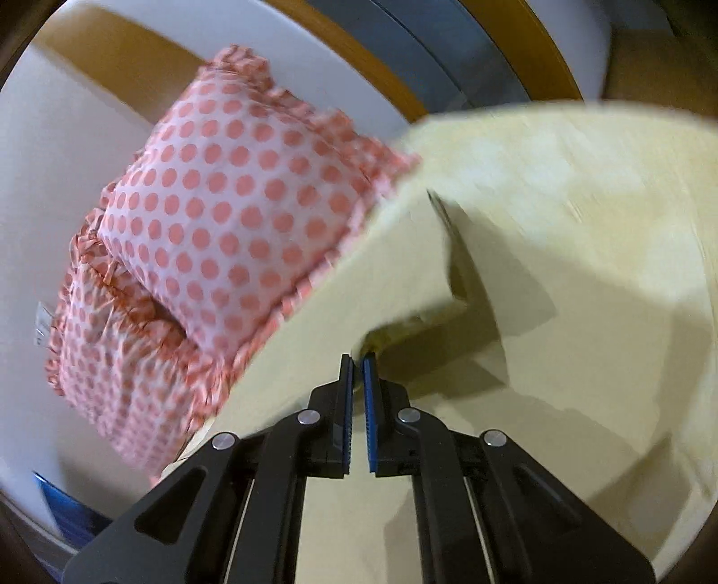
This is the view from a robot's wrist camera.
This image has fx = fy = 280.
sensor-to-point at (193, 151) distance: 248 mm
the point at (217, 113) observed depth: 245 mm
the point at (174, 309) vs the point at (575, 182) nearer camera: the point at (575, 182)
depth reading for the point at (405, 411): 78 mm
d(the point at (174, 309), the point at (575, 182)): 410 mm
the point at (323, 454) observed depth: 64 mm
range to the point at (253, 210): 264 mm
